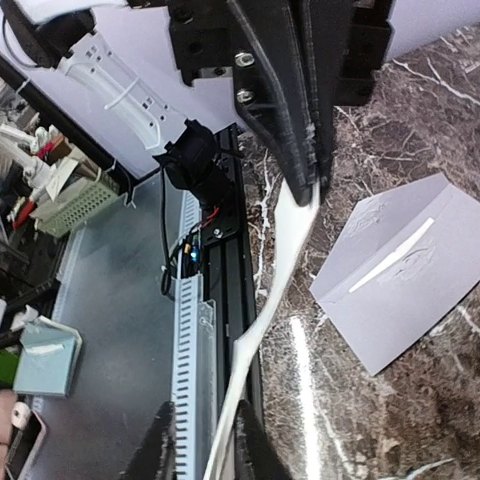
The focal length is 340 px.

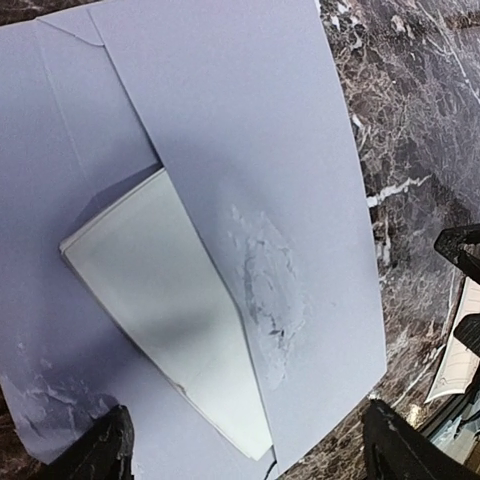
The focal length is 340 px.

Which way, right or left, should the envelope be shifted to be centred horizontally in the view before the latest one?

Left.

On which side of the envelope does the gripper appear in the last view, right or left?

Right.

